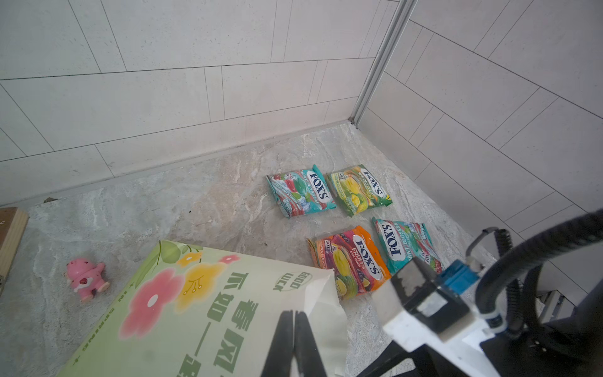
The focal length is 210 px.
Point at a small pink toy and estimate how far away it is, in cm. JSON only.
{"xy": [82, 274], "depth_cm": 32.7}
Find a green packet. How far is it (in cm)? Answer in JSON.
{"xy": [356, 187], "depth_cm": 55.0}
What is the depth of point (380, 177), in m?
0.649
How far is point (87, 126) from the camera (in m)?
0.400
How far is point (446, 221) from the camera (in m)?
0.593
